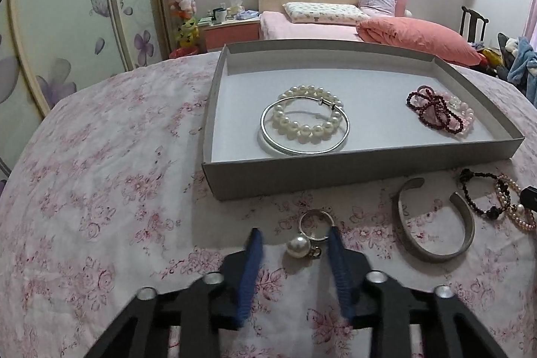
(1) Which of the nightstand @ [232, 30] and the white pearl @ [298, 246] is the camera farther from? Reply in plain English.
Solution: As for the nightstand @ [232, 30] and the white pearl @ [298, 246], the farther away is the nightstand.
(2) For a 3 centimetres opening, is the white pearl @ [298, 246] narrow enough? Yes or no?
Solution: Yes.
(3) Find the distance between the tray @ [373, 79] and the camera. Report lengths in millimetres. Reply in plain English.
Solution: Looking through the camera, the tray @ [373, 79] is about 263 millimetres away.
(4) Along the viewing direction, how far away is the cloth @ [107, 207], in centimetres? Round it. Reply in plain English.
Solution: The camera sees the cloth @ [107, 207] at a depth of 13 centimetres.
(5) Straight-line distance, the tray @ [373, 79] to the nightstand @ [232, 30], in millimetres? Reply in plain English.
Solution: The vector from the tray @ [373, 79] to the nightstand @ [232, 30] has a length of 1742 millimetres.
